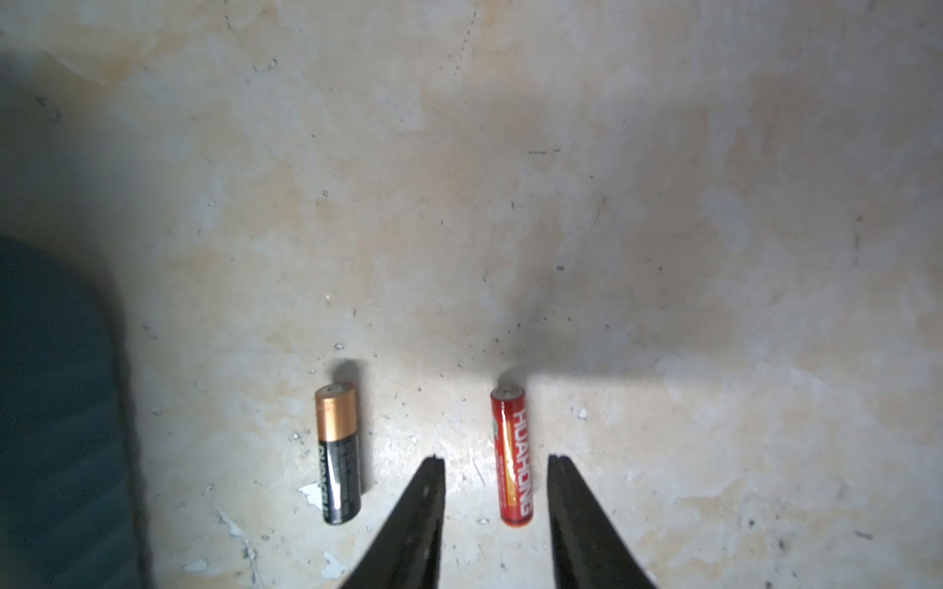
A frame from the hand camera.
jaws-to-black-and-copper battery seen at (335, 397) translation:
2 inches to the left; 0 inches up; 1 inch forward
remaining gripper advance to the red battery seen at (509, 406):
1 inch
